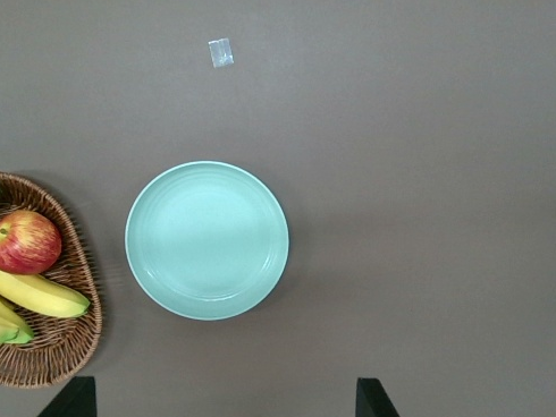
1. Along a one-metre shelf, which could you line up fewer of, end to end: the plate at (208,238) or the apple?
The plate.
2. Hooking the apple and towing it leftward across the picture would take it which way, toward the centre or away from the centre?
Away from the centre.
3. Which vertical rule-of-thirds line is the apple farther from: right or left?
Right.
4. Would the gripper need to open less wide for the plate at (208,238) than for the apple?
No.
